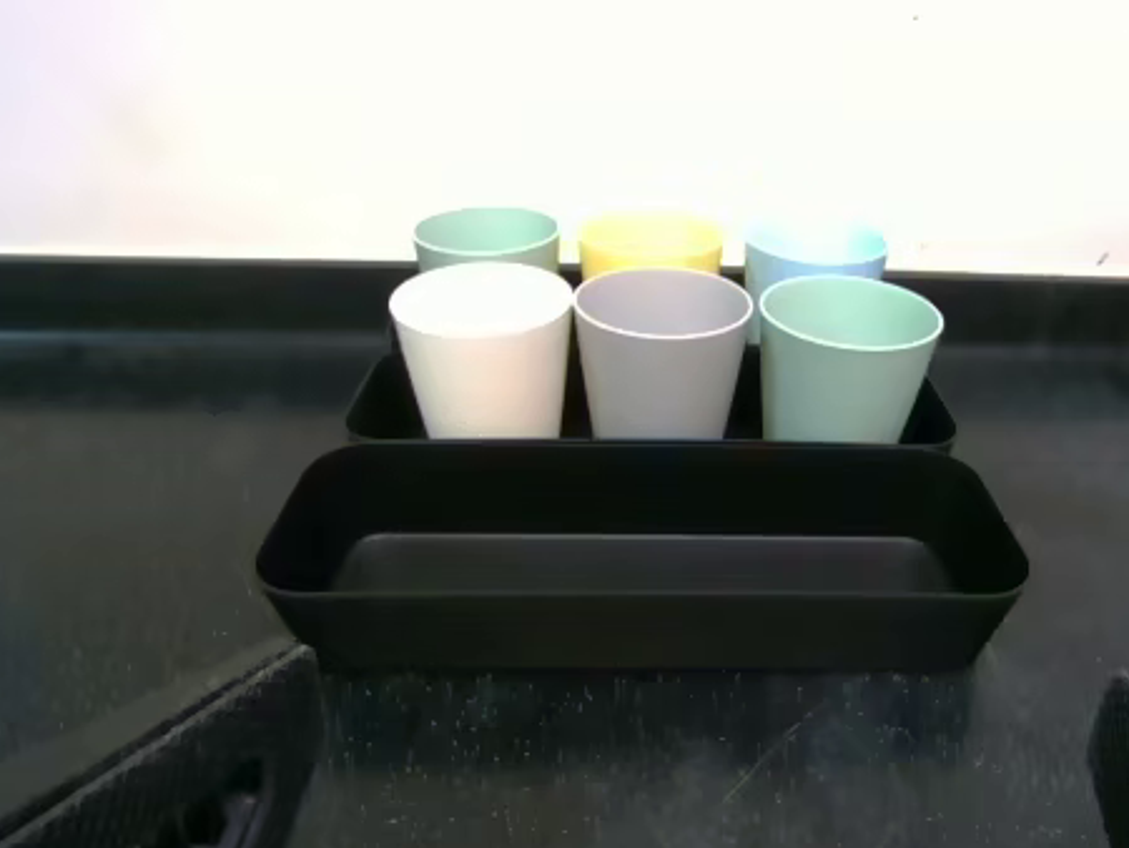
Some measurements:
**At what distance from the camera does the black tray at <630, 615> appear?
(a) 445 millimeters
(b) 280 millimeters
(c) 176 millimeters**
(b)

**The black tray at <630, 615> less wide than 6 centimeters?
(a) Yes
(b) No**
(b)

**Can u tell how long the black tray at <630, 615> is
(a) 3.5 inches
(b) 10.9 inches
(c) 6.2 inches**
(b)

